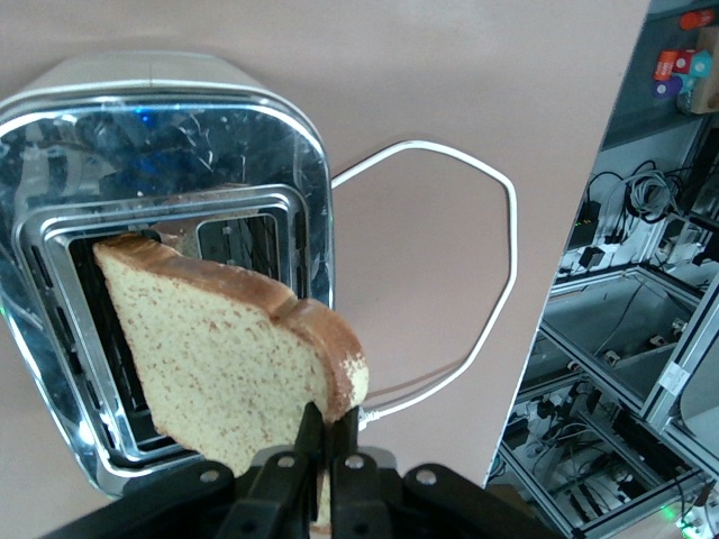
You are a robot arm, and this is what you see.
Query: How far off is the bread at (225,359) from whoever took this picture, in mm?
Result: Approximately 173 millimeters
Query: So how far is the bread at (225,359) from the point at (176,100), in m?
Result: Approximately 0.105 meters
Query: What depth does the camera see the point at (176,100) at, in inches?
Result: Approximately 6.8 inches
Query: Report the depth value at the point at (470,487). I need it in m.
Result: Approximately 0.105 meters
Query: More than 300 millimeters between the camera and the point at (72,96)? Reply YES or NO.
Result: NO
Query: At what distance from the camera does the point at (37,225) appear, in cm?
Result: Approximately 17.0 centimeters
